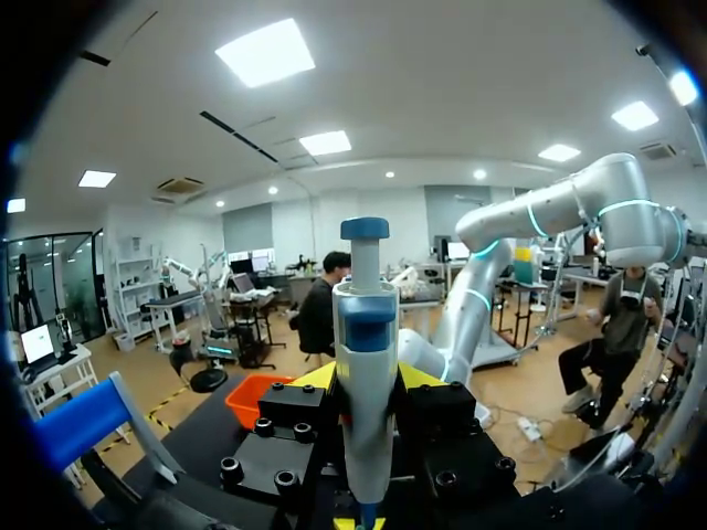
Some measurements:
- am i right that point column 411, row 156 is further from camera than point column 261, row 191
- No.
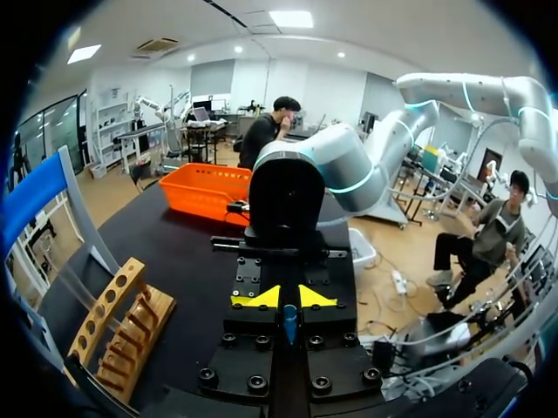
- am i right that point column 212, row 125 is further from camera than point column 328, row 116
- No.
